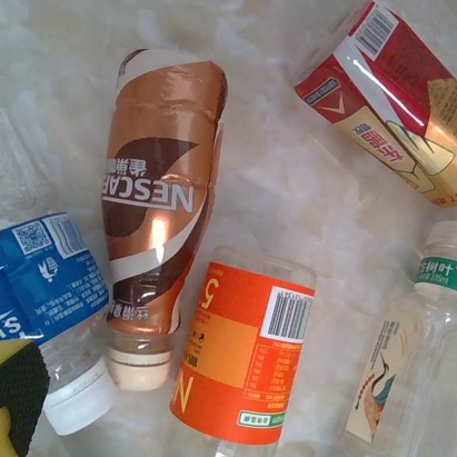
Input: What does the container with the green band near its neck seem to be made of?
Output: It seems to be made of clear plastic.
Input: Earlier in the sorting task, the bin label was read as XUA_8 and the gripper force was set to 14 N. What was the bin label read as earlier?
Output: The bin label was read as XUA_8.
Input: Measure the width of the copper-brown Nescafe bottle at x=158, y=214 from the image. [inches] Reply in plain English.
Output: From the image, the width of the copper-brown Nescafe bottle at x=158, y=214 is estimated at 2.0 inches.
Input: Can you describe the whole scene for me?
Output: Several drink containers are scattered on a pale, marbled surface, with colourful labels in blue, brown and orange. A red and gold carton lies in the upper right, and a yellow and black piece, probably part of the gripper, pokes in at the lower left.
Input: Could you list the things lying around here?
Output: There are four plastic bottles, a red and gold carton, and part of a yellow and black object at the left edge.
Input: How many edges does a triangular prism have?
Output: A triangular prism has nine edges.
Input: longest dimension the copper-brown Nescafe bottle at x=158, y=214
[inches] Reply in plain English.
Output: The object referred to as the copper-brown Nescafe bottle at x=158, y=214 is roughly 6.4 inches long.
